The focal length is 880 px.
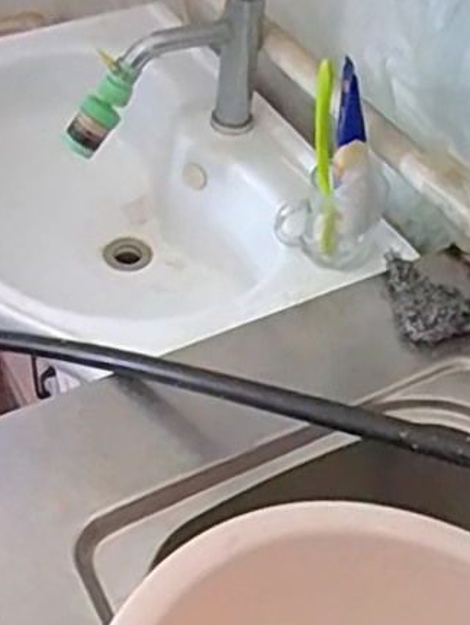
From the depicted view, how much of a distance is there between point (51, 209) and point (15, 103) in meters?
0.144

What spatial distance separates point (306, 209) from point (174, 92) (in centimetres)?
36.5

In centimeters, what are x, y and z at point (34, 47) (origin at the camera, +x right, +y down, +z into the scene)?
(-26.9, -35.5, 115.5)

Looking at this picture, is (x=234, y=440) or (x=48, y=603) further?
(x=234, y=440)

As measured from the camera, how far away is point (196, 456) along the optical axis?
70.5 centimetres

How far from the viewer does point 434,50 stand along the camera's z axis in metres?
0.830

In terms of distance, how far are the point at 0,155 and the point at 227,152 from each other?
0.996 feet

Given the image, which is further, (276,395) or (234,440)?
(234,440)

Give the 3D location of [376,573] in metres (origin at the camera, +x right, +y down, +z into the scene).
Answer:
(0.091, 0.170, 0.577)

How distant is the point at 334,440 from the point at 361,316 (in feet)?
0.447

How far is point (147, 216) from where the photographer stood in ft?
3.947

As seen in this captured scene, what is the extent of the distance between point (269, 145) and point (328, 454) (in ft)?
1.498

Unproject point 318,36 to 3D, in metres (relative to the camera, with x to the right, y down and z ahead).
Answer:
(0.095, -0.318, 1.021)

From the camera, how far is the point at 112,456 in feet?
2.267

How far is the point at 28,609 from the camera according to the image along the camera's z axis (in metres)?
0.609

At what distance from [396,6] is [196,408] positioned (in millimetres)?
453

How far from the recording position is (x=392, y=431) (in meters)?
0.601

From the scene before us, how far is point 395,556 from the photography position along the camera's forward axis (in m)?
0.573

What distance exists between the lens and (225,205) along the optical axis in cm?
104.3

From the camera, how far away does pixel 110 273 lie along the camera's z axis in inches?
44.72
